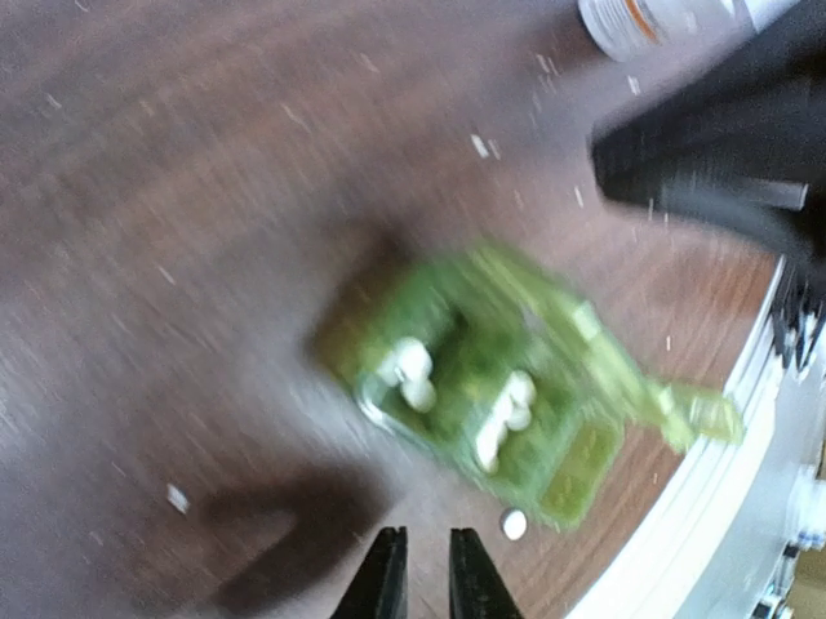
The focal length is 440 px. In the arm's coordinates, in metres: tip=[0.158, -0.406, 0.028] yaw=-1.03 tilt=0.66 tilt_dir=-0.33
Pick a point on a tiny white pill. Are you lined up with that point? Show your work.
Tiny white pill: at (514, 522)
Spot straight below the gripper: (391, 515)
Offset right in the picture ≈ 0.045 m
Offset up in the picture ≈ -0.014 m
Picture right, in the arm's axes = (cos(yaw), sin(yaw)) = (cos(-1.03), sin(-1.03)) = (0.515, -0.857)
Picture up, in the arm's axes = (-sin(yaw), cos(yaw)) = (0.857, 0.515)
Move = offset right × picture right + offset up × picture up = 0.045 × (0.515, -0.857) + (-0.014) × (0.857, 0.515) = (0.011, -0.046) m
Target = tip + move = (0.158, -0.406) + (0.011, -0.046) = (0.169, -0.452) m
Distance to move = √(0.011² + (-0.046)²) = 0.047 m
Lined up (within 0.02 m)? 0.047 ≥ 0.02, so no
